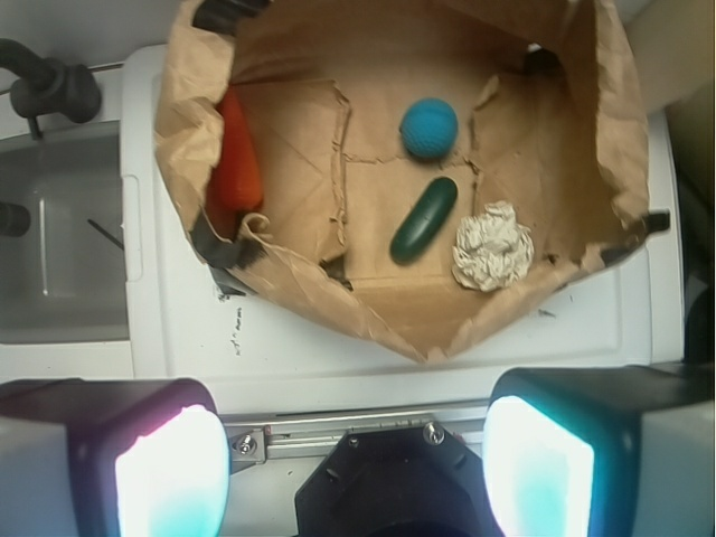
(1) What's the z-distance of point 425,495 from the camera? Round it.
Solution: 9 inches.
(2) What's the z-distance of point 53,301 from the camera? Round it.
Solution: 13 inches.
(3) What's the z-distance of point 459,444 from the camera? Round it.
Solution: 11 inches.
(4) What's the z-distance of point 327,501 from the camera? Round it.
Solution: 11 inches.
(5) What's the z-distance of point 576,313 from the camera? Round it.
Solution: 11 inches.
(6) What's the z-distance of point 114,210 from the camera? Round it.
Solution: 13 inches.
